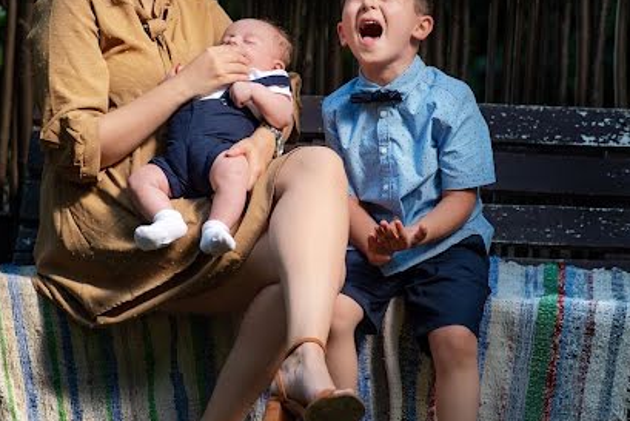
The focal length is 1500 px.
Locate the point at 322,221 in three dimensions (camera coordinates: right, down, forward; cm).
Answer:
(2, 2, 341)

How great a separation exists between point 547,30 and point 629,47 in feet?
0.85

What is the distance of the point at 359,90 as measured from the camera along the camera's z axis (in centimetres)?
393

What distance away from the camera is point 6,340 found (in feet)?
12.3

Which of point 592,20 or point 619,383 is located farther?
point 592,20

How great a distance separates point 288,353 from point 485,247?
32.2 inches

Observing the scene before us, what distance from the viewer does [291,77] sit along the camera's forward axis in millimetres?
4015

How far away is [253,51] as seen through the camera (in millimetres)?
3814

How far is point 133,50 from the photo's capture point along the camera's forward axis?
3833 millimetres

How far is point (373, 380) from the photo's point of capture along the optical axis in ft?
12.5

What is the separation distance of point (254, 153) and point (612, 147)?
1.24m

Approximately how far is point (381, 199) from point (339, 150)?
0.19 m

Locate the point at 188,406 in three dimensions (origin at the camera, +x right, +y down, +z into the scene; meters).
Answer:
(-0.32, 0.50, 3.84)

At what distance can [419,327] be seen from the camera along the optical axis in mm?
3705

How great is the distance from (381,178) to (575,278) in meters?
0.70

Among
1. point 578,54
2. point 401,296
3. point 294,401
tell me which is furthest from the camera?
point 578,54

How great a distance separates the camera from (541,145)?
4396mm

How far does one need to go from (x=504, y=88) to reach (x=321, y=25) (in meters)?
0.61

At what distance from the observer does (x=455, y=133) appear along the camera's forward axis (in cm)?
384

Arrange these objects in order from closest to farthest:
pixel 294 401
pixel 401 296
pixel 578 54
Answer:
pixel 294 401, pixel 401 296, pixel 578 54

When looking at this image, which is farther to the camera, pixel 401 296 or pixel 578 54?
pixel 578 54

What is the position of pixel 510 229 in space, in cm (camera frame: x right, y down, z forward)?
(57, 5, 438)
